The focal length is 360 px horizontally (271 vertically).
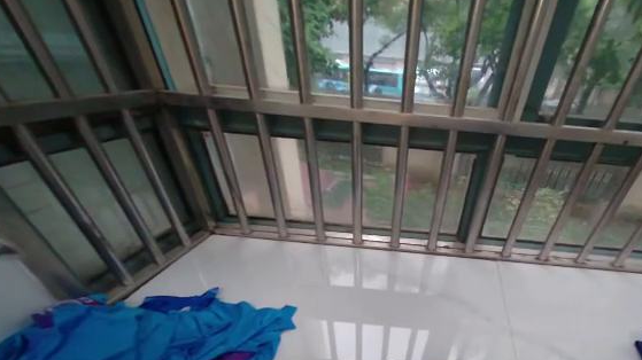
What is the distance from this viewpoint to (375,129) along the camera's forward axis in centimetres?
84.2

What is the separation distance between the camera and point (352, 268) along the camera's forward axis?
1.034m

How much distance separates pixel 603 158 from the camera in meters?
0.696

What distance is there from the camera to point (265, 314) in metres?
0.670

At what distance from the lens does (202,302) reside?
737 millimetres

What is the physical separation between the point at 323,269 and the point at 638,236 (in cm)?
87.7

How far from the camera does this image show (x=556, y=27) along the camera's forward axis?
666 millimetres

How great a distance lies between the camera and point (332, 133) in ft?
2.884

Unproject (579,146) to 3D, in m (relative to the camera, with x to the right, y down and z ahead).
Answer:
(0.533, -0.109, 0.698)

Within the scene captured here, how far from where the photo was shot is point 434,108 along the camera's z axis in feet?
2.580

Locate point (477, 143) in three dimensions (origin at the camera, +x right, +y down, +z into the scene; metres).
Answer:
(0.339, -0.112, 0.787)

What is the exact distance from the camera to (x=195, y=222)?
3.488ft

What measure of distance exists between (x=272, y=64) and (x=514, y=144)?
1775mm

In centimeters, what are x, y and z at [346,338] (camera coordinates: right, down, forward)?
(7.4, 80.2, 127.3)
